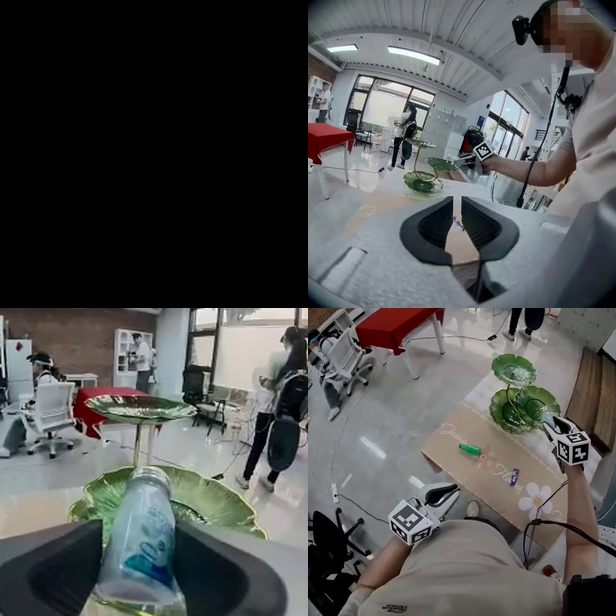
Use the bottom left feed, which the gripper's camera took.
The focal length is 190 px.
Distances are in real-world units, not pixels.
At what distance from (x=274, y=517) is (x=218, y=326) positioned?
3828 mm

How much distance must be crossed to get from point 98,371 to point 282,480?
4.522 metres

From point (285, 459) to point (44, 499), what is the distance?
5.848 feet

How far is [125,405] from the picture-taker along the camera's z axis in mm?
310

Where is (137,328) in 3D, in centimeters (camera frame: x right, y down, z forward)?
(-40.5, -356.1, 433.2)

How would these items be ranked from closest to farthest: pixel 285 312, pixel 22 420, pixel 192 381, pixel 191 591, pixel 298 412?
pixel 191 591 → pixel 298 412 → pixel 22 420 → pixel 285 312 → pixel 192 381

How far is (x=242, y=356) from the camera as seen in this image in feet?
10.412

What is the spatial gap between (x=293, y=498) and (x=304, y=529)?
421mm

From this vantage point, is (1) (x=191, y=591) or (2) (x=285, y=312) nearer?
(1) (x=191, y=591)

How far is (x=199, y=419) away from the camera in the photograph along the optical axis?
3.864 m

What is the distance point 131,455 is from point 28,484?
1.189 m

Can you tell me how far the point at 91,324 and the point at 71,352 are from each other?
86.1 centimetres

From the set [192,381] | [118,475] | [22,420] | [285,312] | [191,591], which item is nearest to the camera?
[191,591]

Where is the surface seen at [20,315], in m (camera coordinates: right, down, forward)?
(-2.921, -3.133, 2.824)

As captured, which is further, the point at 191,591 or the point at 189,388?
the point at 189,388

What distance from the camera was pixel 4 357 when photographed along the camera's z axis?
275.8 cm

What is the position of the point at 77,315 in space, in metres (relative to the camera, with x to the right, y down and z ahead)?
(-1.791, -3.417, 3.445)

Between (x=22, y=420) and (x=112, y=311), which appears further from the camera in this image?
(x=112, y=311)

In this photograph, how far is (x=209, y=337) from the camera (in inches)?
144.20

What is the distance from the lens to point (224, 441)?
114.94 inches

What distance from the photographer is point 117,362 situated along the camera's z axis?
4.420m

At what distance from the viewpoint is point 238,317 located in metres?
2.952

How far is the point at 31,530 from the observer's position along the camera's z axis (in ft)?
1.154
